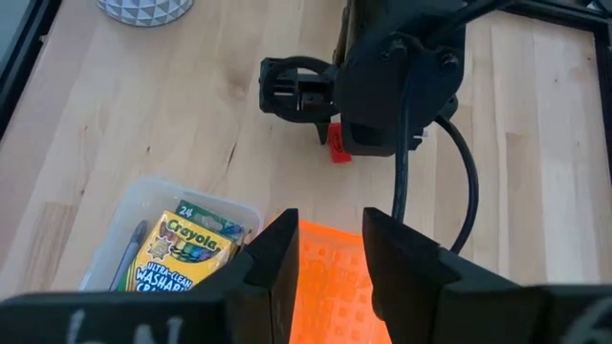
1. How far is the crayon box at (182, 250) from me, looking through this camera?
27.9 cm or so.
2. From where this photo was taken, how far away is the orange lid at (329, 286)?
That's 31.4 cm.
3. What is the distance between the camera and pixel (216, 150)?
I'd say 34.2 cm.
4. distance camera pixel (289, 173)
Looks like 34.6 cm.
